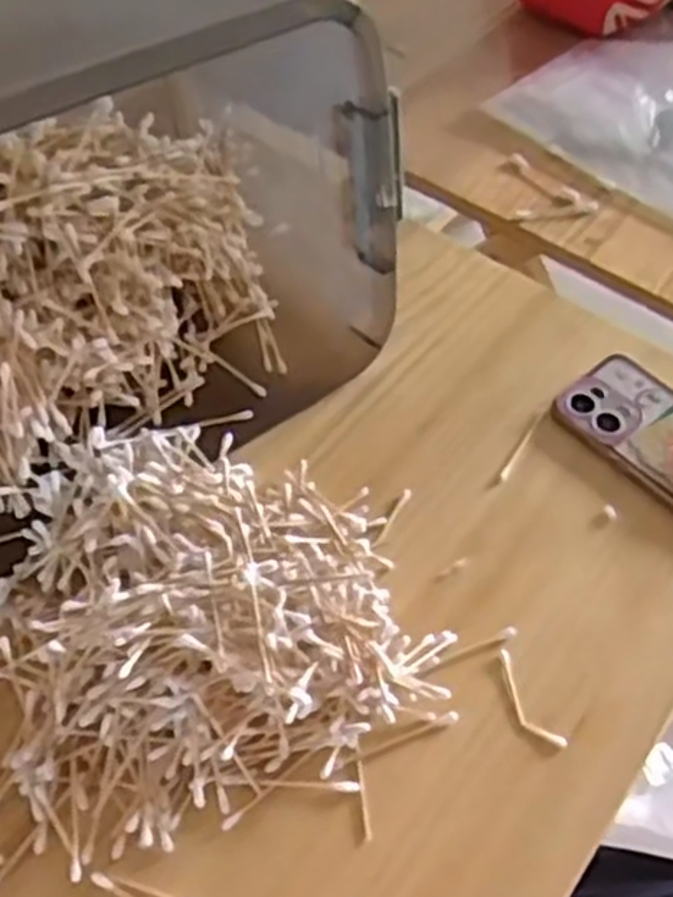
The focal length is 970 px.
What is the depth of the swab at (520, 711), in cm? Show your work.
Endpoints: (498, 649), (563, 749)
Real span: about 6.8 cm
Span in pixels = sqrt((563 - 498)^2 + (749 - 649)^2) = 119 px
Depth = focal length * real span / span in pixels = 970 * 6.8 / 119 = 55.4 cm
